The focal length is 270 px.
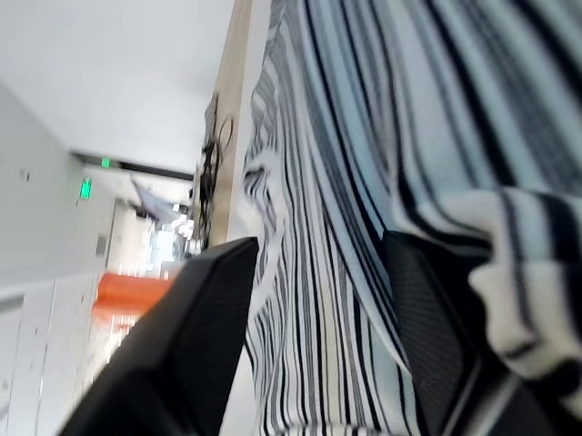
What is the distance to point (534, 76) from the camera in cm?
7.3

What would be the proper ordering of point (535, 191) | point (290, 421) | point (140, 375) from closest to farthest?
point (140, 375)
point (535, 191)
point (290, 421)

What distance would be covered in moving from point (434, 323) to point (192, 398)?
0.06 meters

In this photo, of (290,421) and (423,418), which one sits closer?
(423,418)

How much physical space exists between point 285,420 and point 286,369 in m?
0.03

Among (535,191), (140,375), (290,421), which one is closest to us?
(140,375)

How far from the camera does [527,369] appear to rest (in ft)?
0.21

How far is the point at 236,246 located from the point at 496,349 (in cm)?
7.2

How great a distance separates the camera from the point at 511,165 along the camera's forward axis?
75 mm

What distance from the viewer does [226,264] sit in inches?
2.89

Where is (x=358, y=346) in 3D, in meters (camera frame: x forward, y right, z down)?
(0.116, 0.024, 0.048)

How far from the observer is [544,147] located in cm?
7.0

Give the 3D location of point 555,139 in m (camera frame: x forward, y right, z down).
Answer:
(0.069, 0.064, -0.024)

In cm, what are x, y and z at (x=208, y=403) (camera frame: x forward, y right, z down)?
(6.5, -2.2, 4.1)

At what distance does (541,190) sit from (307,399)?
14.4cm

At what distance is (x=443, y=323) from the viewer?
6.2cm

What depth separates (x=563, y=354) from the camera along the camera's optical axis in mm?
60

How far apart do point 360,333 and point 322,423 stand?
61 millimetres

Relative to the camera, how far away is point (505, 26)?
0.08 metres

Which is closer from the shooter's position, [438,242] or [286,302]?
[438,242]

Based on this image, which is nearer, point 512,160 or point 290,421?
point 512,160

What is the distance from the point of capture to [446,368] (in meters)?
0.06
